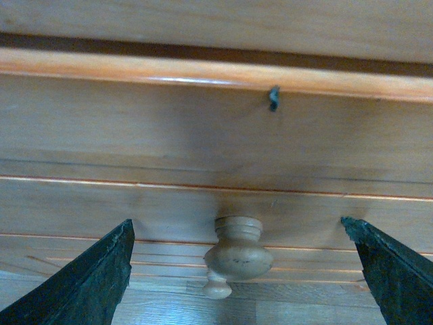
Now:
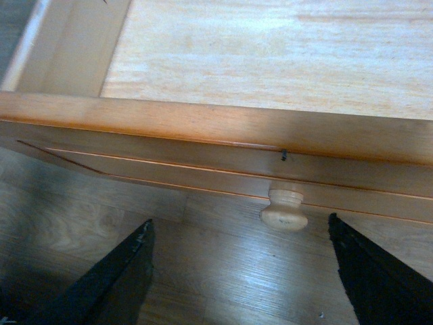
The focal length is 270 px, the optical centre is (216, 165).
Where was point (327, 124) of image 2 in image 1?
moved
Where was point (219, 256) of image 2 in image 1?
out of view
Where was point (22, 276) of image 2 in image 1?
out of view
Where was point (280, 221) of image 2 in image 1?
moved
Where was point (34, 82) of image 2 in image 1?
out of view
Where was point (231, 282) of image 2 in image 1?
out of view
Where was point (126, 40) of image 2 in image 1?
out of view
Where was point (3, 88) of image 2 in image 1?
out of view
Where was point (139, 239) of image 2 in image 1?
on the gripper
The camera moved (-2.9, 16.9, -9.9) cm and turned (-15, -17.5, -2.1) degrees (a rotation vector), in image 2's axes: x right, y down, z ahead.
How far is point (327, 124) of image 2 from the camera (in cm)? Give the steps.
In image 1: it moved, so can't triangulate
Estimated depth ≈ 8.1 cm
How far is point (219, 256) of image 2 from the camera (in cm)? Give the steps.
In image 1: out of view, so can't triangulate
Estimated depth ≈ 46.2 cm
